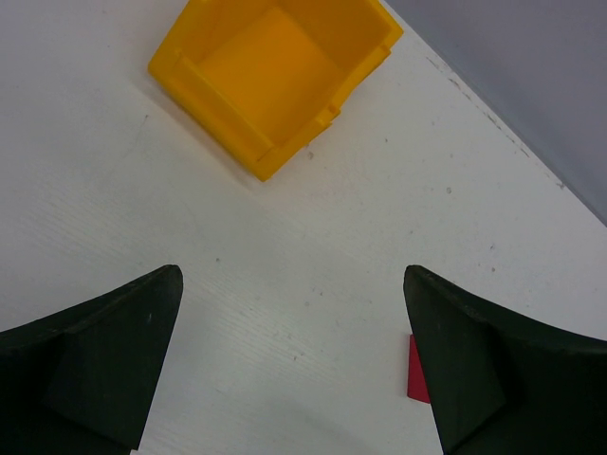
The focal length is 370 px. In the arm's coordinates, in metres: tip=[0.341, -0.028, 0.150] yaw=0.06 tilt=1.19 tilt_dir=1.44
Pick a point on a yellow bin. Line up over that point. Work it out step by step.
Yellow bin: pixel (232, 137)
Where the gripper would land: (207, 316)
Error right in the image ≈ -0.001 m
Error up in the image ≈ 0.130 m
Image right, in the arm's axes = (cos(yaw), sin(yaw)) = (cos(0.06), sin(0.06)) = (0.998, 0.060)
Image up, in the arm's axes = (-sin(yaw), cos(yaw)) = (-0.060, 0.998)
Move = error right × image right + error up × image up = -0.001 × (0.998, 0.060) + 0.130 × (-0.060, 0.998) = (-0.009, 0.130) m
New position = tip + move = (0.341, -0.028) + (-0.009, 0.130) = (0.332, 0.102) m
Length of the move = √((-0.009)² + 0.130²) = 0.130 m
Already lined up (within 0.02 m)? 0.130 ≥ 0.02, so no
